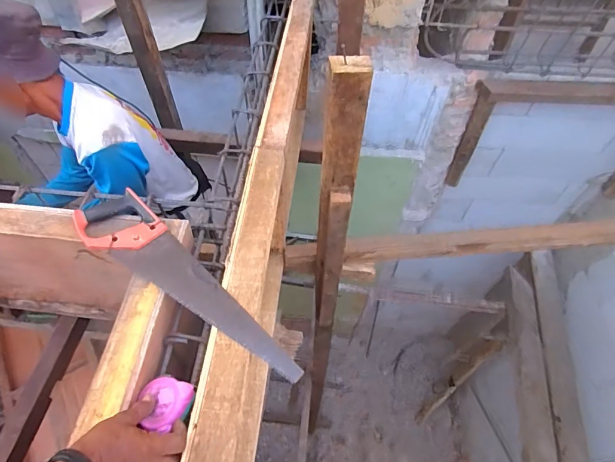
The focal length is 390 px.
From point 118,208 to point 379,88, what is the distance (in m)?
1.19

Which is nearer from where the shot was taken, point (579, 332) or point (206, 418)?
point (206, 418)

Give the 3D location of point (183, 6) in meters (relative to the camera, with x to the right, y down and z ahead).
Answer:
(-0.433, -0.777, 1.326)

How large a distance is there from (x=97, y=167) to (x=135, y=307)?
551 millimetres

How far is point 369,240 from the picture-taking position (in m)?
1.08

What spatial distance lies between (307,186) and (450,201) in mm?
803

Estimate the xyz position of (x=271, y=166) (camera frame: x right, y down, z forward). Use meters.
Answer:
(-0.077, -0.131, 0.792)

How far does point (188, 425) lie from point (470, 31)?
1587mm

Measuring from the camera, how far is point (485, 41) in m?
1.54

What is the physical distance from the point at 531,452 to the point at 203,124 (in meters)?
1.98

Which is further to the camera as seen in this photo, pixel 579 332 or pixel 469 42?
pixel 579 332

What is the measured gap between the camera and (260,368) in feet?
2.95

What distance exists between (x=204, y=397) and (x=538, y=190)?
2.04 m

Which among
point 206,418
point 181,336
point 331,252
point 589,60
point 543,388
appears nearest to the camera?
point 206,418

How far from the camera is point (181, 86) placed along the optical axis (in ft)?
5.30

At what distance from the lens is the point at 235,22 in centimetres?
142.1

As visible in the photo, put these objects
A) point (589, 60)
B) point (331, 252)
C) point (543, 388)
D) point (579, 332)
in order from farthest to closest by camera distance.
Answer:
1. point (579, 332)
2. point (543, 388)
3. point (589, 60)
4. point (331, 252)

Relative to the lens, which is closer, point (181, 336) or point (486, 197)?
point (181, 336)

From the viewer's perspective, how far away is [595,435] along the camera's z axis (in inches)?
76.91

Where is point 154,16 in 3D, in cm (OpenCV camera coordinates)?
(-52.6, -73.3, 129.7)

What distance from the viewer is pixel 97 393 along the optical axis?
1.763 ft

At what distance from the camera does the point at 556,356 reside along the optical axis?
1789 millimetres

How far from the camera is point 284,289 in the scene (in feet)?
9.22
